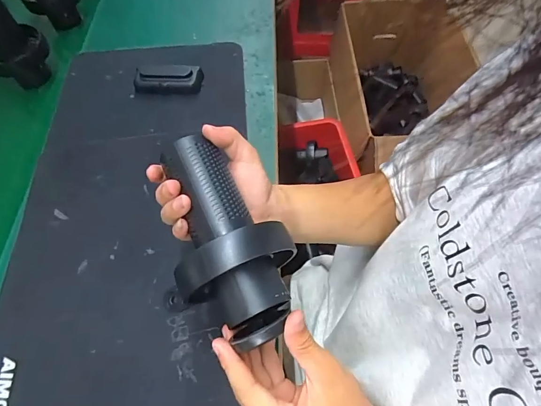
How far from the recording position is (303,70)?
1529mm

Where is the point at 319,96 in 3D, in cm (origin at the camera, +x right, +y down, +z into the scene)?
(22.9, -49.6, 166.6)

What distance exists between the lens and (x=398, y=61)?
1.520m

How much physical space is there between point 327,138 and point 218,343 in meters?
0.940

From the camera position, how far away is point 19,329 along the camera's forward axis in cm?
40.8

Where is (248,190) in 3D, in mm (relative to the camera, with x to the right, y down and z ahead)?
(-21, -12, 333)

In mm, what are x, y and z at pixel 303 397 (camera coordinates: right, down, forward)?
(24, 141, 260)

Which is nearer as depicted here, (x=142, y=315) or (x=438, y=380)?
(x=438, y=380)

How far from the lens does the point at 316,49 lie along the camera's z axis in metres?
1.612

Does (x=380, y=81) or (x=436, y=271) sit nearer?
(x=436, y=271)

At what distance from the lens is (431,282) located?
29.1 cm

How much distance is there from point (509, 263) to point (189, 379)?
0.315m

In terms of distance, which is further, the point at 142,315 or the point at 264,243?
the point at 142,315

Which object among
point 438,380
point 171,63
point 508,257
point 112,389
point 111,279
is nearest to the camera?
point 508,257

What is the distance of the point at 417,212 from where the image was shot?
1.087 feet

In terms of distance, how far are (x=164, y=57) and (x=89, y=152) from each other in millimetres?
211

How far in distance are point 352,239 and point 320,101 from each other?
137.0 cm

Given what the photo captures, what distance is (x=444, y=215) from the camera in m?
0.290

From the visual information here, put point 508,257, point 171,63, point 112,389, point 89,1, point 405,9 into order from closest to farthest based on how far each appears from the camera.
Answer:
point 508,257 → point 112,389 → point 171,63 → point 89,1 → point 405,9

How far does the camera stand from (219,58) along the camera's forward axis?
2.072 feet

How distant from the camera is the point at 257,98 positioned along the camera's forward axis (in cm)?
58.2

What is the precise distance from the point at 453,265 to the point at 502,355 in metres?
0.067

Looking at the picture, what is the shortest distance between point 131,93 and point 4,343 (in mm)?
391
